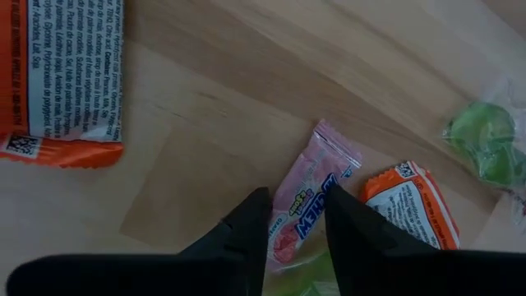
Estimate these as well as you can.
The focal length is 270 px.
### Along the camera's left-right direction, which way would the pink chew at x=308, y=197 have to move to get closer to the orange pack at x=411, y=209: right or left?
right

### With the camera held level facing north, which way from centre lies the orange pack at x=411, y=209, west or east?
east

